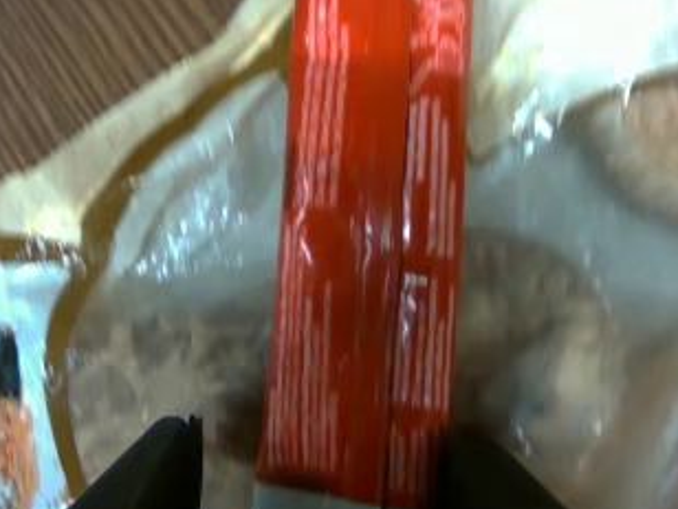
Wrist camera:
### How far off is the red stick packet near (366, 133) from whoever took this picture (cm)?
10.4

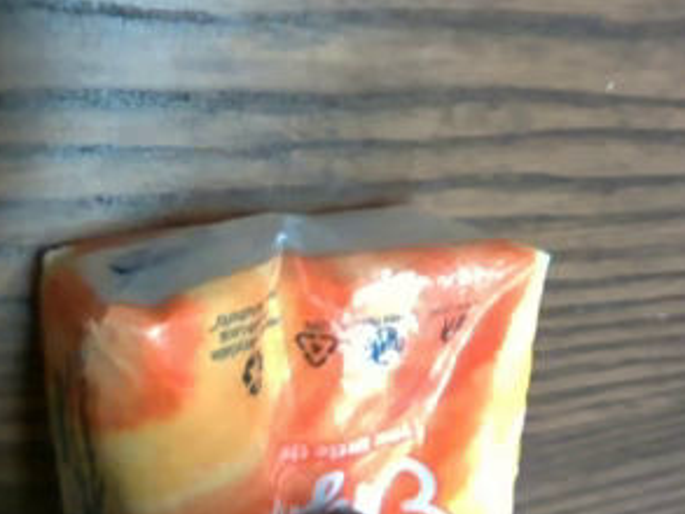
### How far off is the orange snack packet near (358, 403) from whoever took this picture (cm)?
8.1

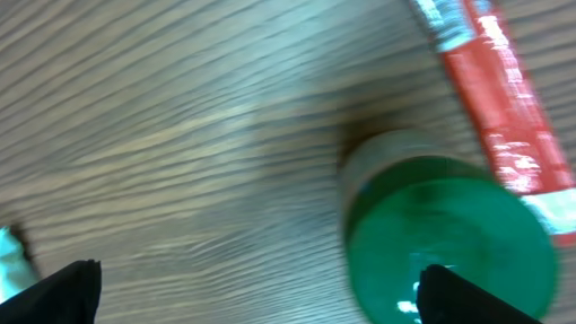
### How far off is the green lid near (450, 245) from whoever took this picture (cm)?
10.9

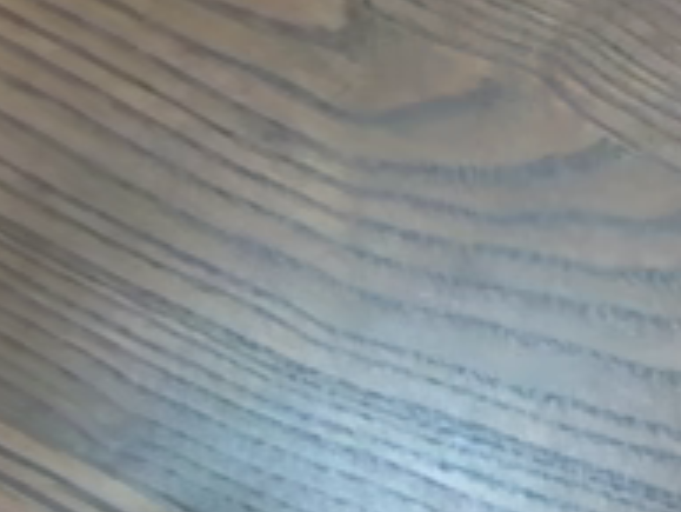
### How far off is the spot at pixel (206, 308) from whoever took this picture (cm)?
25.3

